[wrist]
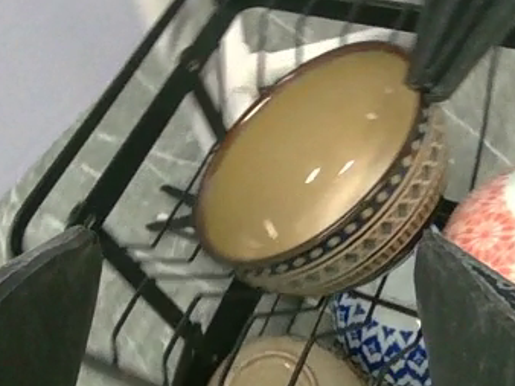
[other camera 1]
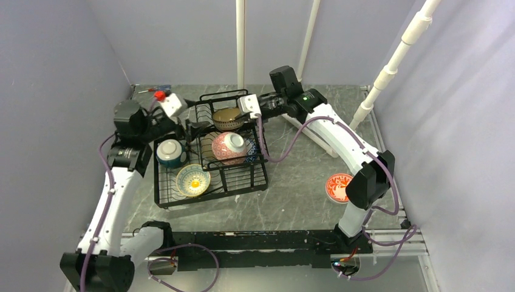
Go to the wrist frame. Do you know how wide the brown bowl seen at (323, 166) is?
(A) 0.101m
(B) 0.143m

(A) 0.101m

